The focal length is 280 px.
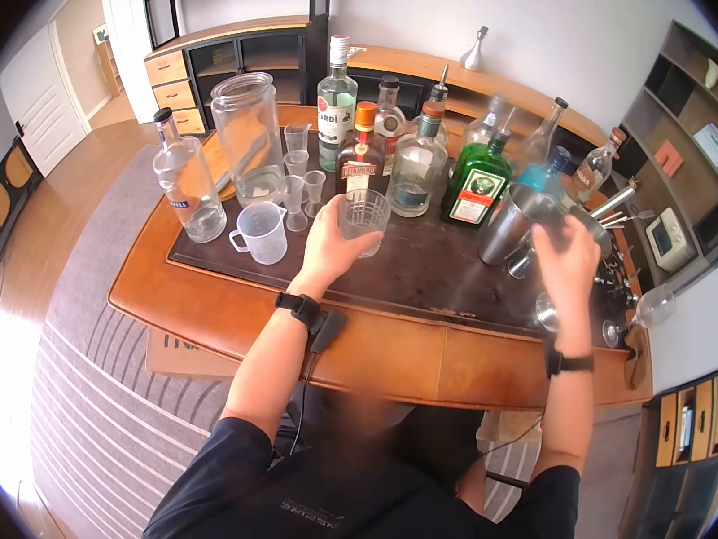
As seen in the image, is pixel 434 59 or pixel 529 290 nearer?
pixel 529 290

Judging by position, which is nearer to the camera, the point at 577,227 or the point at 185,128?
the point at 577,227

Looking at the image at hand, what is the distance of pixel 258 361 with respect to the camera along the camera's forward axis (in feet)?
1.079

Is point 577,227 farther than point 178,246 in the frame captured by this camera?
No

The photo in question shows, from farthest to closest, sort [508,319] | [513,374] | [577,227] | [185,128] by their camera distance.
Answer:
1. [185,128]
2. [508,319]
3. [513,374]
4. [577,227]

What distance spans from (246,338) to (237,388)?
0.105m

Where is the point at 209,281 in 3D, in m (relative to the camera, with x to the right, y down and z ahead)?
(-0.270, 0.021, 0.446)

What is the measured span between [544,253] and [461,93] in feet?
4.993

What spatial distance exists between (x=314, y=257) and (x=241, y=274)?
0.171m

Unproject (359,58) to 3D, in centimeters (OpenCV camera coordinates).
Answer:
(-0.9, -108.8, 112.5)

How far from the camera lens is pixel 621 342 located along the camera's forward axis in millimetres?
439

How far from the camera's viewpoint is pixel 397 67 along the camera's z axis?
107.8 cm

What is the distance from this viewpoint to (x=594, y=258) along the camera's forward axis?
273 millimetres

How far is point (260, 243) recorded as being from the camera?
459mm

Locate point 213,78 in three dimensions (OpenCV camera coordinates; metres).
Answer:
(-0.945, -1.222, 1.268)

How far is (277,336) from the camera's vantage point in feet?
1.125

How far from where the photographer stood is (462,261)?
0.513 metres

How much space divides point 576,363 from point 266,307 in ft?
1.548

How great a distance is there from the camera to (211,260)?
18.65 inches

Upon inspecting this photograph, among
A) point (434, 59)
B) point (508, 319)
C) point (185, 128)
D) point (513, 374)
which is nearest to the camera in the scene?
point (513, 374)

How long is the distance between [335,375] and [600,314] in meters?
0.602

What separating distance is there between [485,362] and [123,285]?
2.312 feet

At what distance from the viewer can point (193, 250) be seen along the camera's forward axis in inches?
18.97
